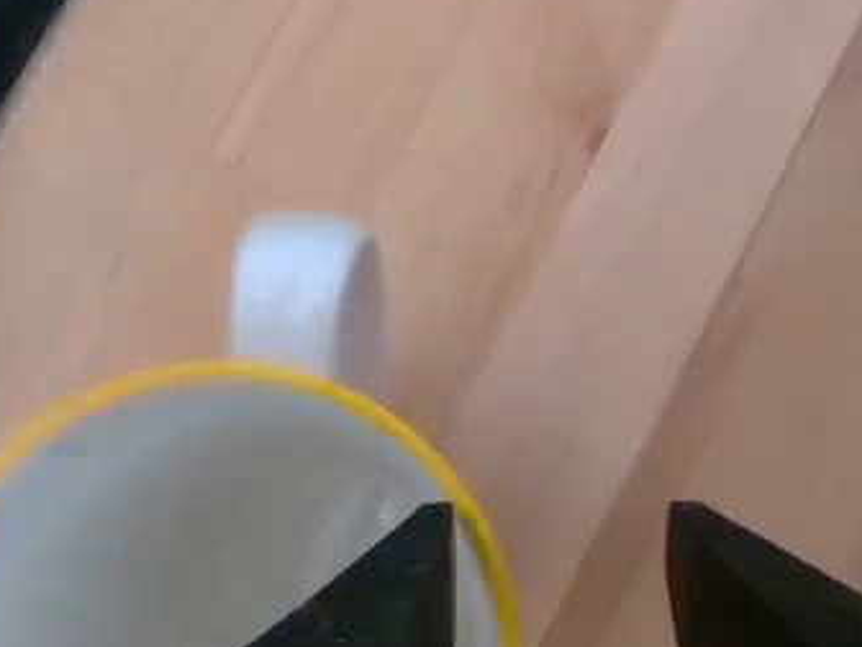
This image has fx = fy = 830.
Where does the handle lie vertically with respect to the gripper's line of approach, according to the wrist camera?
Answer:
Nudge it 1.1 inches up.
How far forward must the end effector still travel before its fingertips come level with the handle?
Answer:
0.9 inches from the fingertips.
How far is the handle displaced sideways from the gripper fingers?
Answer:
For the handle: 1.5 inches to the left.
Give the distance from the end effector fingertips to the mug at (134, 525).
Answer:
About 2.5 inches from the mug at (134, 525).
